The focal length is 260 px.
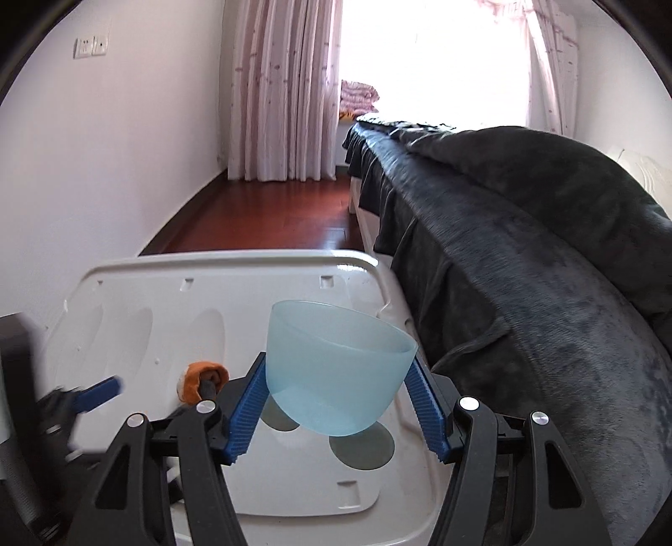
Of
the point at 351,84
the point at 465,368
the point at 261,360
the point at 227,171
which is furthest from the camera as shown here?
the point at 227,171

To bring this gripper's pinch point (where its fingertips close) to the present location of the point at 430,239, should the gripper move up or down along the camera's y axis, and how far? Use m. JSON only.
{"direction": "up", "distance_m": 0.100}

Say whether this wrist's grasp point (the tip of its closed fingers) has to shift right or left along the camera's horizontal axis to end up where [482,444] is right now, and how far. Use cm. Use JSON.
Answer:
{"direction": "right", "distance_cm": 3.7}

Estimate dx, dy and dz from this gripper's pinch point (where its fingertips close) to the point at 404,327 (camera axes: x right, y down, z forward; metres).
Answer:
(0.082, 0.009, 0.188)

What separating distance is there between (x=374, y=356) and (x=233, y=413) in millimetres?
50

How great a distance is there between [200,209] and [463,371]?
1625 mm

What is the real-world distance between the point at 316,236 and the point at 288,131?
0.931 m

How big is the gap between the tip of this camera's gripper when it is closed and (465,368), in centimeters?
13.9

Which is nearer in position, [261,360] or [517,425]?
[517,425]

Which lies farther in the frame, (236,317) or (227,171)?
(227,171)

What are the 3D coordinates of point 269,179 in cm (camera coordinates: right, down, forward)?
(-50.7, -82.2, 172.8)

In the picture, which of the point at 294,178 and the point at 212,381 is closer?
the point at 212,381

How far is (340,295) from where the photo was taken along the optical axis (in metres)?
0.363

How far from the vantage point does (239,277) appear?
379mm

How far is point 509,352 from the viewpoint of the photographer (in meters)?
0.161

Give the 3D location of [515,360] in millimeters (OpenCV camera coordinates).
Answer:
(131, 51, 154)

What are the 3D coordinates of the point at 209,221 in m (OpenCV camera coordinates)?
(-0.727, -0.393, 1.296)

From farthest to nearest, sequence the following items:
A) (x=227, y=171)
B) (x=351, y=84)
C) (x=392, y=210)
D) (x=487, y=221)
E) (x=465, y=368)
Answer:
(x=227, y=171), (x=351, y=84), (x=392, y=210), (x=487, y=221), (x=465, y=368)

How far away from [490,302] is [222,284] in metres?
0.349

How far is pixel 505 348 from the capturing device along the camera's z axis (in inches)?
6.49

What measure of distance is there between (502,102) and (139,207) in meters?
2.879

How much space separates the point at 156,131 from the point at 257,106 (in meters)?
0.839

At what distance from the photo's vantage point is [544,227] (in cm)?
25.4

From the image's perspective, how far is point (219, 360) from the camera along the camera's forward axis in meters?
0.271

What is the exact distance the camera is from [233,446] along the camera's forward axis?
0.199ft

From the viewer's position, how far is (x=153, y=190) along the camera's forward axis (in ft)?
2.912

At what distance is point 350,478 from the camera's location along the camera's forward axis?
186mm
